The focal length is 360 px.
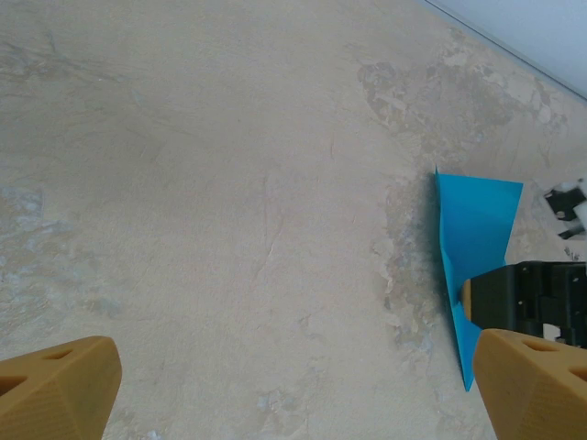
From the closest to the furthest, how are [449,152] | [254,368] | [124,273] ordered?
[124,273], [254,368], [449,152]

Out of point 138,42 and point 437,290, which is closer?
point 138,42

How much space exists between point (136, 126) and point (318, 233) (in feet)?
0.526

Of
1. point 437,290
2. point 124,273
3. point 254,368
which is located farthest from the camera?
point 437,290

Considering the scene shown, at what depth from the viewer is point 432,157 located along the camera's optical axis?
1.252ft

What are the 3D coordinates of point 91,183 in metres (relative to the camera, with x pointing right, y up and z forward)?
(-0.129, 0.022, 0.231)

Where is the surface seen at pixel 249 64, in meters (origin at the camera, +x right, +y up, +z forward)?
(-0.035, 0.133, 0.309)

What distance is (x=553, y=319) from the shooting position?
25.1cm

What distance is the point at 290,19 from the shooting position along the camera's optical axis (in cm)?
34.2

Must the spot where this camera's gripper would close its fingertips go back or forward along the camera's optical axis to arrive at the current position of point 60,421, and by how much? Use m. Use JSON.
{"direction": "back", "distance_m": 0.021}

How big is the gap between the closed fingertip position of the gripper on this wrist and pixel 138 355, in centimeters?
16.4

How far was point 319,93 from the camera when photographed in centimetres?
33.5

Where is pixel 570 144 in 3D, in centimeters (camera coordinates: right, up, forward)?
(41.6, 10.9, 52.4)

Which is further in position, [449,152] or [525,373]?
[449,152]

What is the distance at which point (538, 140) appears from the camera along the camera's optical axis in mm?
486

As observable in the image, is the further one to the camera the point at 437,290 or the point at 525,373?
the point at 437,290

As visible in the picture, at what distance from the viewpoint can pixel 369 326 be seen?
29.6cm

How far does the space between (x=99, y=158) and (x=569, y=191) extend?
0.345 m

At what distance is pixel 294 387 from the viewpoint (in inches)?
10.07

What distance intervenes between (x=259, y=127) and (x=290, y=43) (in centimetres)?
10.1

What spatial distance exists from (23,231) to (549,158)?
1.948 ft

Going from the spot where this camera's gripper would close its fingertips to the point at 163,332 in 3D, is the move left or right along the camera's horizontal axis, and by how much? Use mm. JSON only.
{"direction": "left", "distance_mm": 82}

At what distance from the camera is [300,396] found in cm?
25.6

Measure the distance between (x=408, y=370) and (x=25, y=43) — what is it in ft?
1.232

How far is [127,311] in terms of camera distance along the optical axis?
22.2cm

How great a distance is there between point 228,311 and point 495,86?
456 mm

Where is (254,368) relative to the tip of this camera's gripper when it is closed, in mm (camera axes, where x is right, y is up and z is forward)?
(-25, -70, 153)
